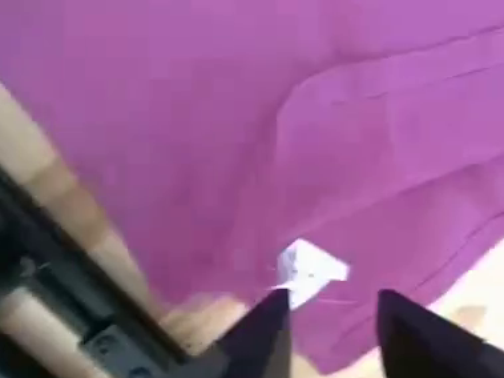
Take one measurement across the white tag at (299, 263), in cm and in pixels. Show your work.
Real size: about 2.7 cm
Opposite edges: (287, 248), (321, 290)
Size in pixels = sqrt((321 - 287)^2 + (290 - 248)^2) = 54 px
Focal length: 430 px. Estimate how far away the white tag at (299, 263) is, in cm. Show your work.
Distance from the camera = focal length * real size / size in pixels = 430 * 2.7 / 54 = 21.5 cm
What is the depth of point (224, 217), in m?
0.191
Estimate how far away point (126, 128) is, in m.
0.176
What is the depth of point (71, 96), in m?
0.170
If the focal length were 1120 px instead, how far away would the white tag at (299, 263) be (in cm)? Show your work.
Distance from the camera = focal length * real size / size in pixels = 1120 * 2.7 / 54 = 56.0 cm
